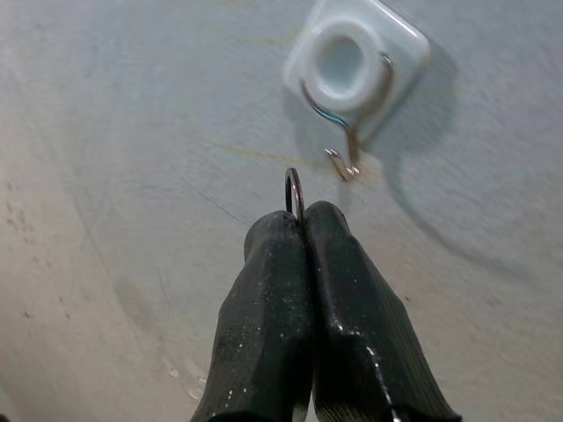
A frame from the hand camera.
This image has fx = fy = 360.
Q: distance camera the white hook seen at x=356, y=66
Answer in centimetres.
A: It's 12.4 centimeters away.
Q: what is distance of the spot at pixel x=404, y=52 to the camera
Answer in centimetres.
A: Estimated at 11.7 centimeters.
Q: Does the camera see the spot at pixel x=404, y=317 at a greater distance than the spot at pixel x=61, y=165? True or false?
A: False.
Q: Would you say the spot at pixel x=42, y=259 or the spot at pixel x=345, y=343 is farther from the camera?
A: The spot at pixel x=42, y=259.
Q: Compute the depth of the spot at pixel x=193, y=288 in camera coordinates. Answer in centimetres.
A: About 24.8 centimeters.
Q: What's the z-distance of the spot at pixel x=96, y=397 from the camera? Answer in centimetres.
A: It's roughly 51.5 centimeters from the lens.
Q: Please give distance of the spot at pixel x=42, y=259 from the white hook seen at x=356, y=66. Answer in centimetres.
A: 44.0 centimeters or so.
